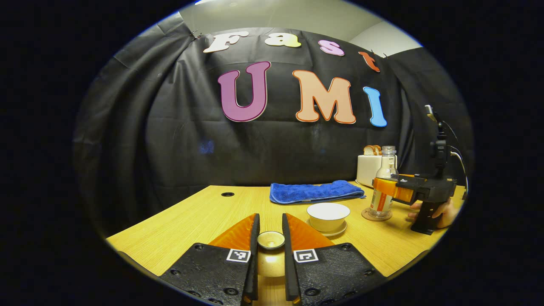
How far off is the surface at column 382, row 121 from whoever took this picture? Estimated at 23.5 inches.
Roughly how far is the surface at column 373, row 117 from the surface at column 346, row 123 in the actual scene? Best guess: 8.9 inches.
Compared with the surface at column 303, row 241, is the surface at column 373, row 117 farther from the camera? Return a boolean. True
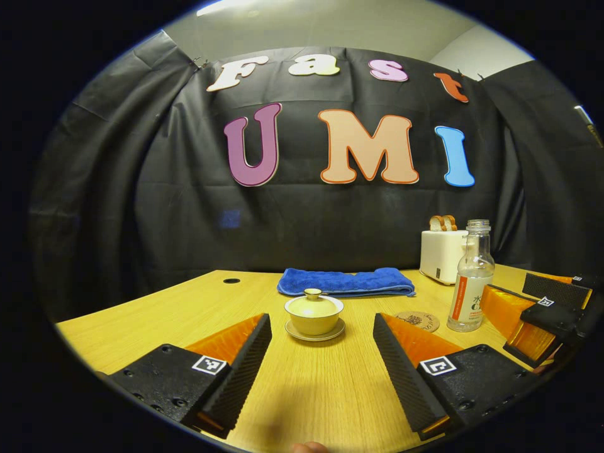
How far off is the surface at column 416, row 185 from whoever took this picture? Estimated at 23.4 inches.
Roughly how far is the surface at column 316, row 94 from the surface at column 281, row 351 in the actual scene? Best guess: 33.7 inches.
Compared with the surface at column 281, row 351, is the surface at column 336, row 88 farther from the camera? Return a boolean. True
